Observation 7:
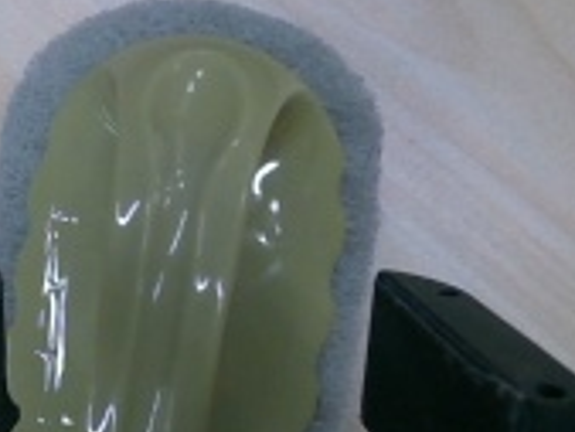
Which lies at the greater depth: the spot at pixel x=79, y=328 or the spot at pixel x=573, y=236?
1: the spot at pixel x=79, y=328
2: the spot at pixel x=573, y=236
2: the spot at pixel x=573, y=236
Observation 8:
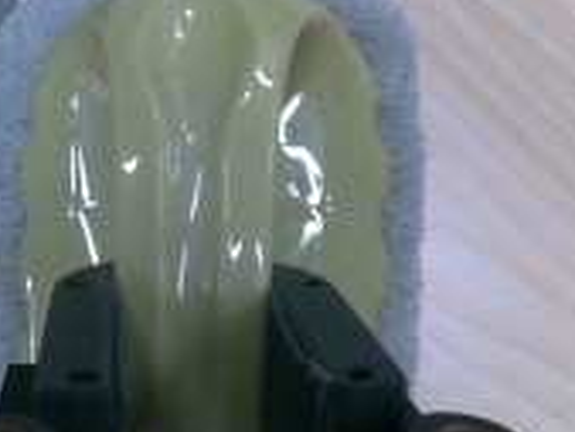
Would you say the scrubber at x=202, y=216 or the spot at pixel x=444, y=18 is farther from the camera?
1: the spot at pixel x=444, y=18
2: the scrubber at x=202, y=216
1: the spot at pixel x=444, y=18
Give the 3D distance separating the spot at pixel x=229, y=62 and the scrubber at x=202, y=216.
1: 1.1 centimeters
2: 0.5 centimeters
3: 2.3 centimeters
3: 2.3 centimeters
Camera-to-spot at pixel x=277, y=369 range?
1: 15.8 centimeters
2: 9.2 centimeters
2: 9.2 centimeters
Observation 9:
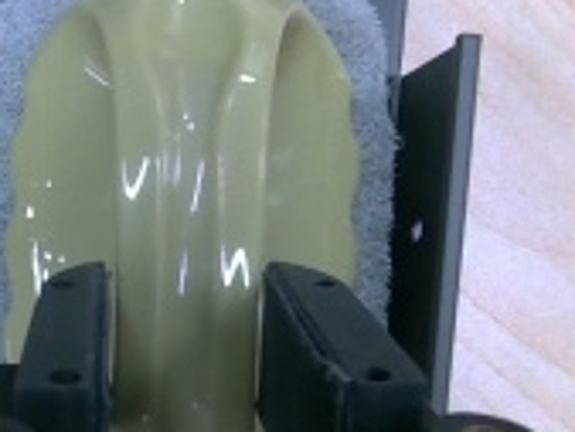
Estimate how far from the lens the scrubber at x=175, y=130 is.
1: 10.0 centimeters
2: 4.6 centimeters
1: 10.0 centimeters
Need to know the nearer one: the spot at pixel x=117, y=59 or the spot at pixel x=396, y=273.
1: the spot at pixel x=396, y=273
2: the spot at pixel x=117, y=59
2: the spot at pixel x=117, y=59
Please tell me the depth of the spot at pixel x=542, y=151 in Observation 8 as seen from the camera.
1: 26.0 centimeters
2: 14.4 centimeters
1: 26.0 centimeters
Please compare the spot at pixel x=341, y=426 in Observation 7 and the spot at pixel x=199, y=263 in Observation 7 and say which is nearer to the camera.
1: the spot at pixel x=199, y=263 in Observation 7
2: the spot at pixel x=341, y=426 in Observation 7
1: the spot at pixel x=199, y=263 in Observation 7
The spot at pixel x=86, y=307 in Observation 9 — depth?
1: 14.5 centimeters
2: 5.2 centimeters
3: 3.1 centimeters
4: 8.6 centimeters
4: 8.6 centimeters
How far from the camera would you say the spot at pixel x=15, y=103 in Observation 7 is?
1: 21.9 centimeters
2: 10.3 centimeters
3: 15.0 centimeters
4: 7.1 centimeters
3: 15.0 centimeters
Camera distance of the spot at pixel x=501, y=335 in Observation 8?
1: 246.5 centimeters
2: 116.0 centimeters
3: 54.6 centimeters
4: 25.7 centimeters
4: 25.7 centimeters
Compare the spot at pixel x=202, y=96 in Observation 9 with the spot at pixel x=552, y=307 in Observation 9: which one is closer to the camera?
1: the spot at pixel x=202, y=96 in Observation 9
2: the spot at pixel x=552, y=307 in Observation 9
1: the spot at pixel x=202, y=96 in Observation 9
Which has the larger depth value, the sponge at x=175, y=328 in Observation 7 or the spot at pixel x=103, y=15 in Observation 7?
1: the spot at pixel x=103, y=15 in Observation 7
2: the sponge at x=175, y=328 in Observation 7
1: the spot at pixel x=103, y=15 in Observation 7
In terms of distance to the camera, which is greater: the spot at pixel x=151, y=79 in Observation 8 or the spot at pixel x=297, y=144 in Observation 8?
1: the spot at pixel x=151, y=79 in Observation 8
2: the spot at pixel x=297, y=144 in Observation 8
2: the spot at pixel x=297, y=144 in Observation 8
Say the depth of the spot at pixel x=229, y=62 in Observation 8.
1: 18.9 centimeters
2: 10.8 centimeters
2: 10.8 centimeters
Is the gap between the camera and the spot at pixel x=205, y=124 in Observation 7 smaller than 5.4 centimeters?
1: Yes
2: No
2: No
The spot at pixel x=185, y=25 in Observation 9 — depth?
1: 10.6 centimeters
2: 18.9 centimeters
1: 10.6 centimeters
